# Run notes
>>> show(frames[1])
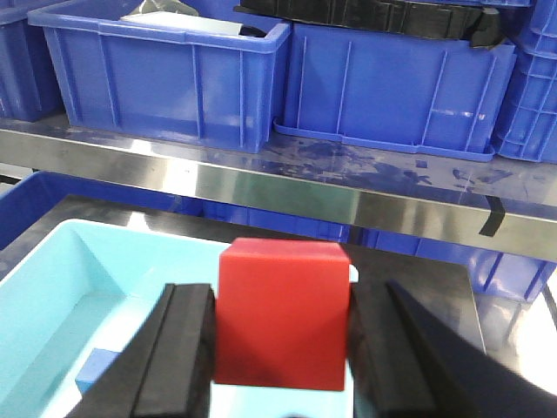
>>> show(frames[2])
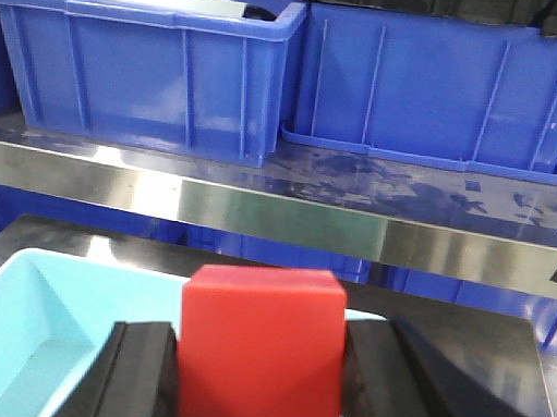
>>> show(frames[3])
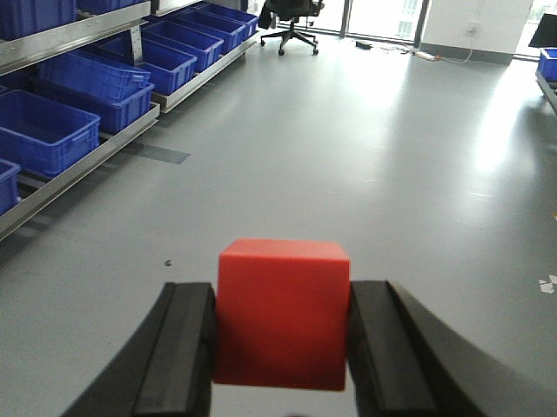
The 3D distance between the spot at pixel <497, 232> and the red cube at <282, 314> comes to 2039 millimeters.
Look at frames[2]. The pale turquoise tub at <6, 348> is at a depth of 437 millimeters.
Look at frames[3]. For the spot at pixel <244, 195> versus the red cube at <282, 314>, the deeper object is the spot at pixel <244, 195>.
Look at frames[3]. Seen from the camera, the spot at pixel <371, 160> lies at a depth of 2403 millimeters.
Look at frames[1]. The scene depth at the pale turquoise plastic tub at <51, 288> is 444 millimeters.
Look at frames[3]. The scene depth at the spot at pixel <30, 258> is 1624 millimeters.
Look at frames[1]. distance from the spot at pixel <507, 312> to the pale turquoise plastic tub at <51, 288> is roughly 1089 millimeters
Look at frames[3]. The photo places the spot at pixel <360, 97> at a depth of 3242 millimeters.
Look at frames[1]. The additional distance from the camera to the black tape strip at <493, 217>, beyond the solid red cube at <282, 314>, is 428 millimeters.
